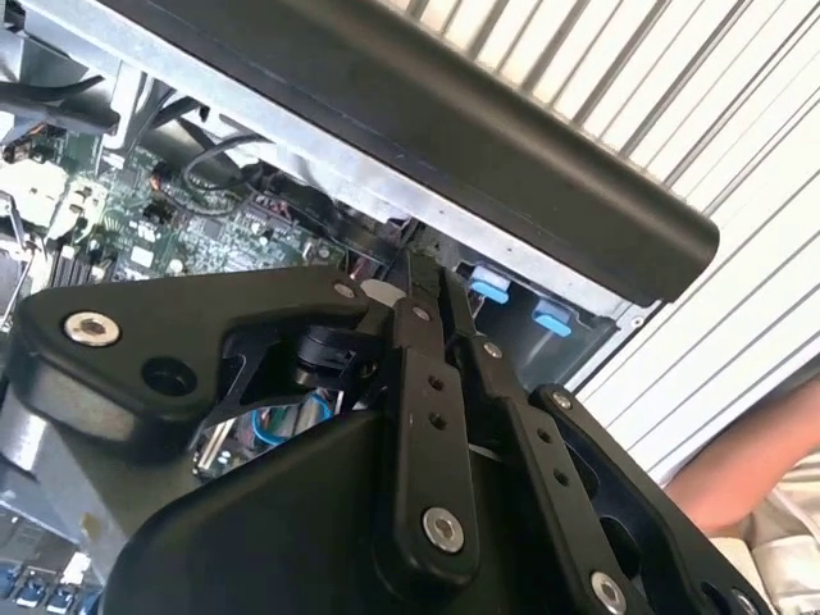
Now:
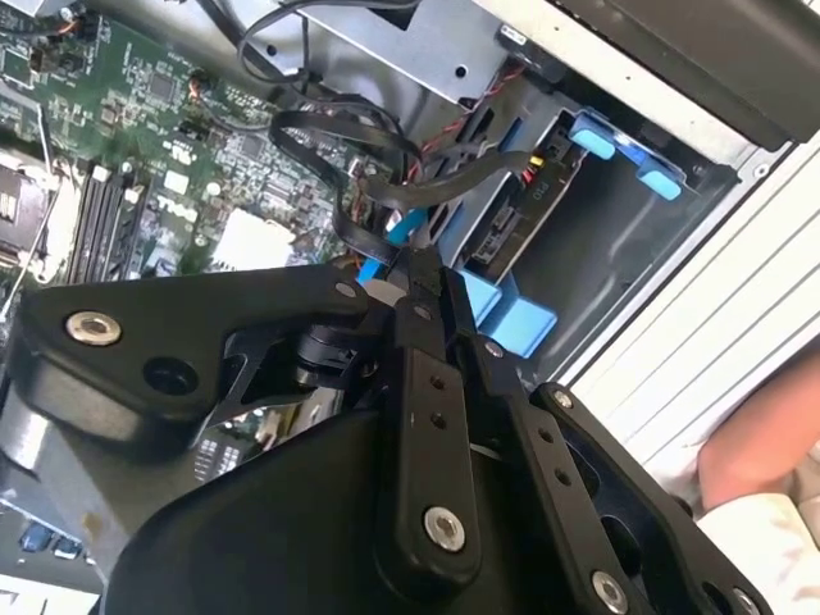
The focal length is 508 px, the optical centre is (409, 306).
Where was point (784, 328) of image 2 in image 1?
[727, 393]
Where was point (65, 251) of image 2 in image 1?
hidden
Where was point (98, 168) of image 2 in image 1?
[66, 247]
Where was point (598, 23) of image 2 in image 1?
[478, 208]
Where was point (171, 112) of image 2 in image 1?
[136, 196]
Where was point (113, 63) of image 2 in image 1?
[82, 154]
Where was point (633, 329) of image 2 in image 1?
[582, 392]
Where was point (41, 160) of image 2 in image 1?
[13, 237]
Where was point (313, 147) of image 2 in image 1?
[269, 231]
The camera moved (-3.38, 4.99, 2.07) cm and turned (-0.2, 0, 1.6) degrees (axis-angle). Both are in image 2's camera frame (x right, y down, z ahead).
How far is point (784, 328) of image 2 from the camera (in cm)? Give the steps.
In image 1: (727, 393)
Lens distortion: small
Without the rotation = (727, 393) rotated by (0.2, 0, -1.6) degrees = (729, 382)
Shift in x = 729 - 784 = -55 px
Pixels from centre = 729 - 409 = 320 px
Depth = (focal length · move right - pixels from centre · move ahead) / shift = (508 · (-3.38) - 320 · 2.07) / (-55) = (-1717.04 - 662.4) / (-55) = -2379.44 / (-55) = 43.3 cm
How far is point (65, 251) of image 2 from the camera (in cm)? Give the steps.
In image 1: hidden, so can't triangulate
Estimated depth ≈ 34.6 cm
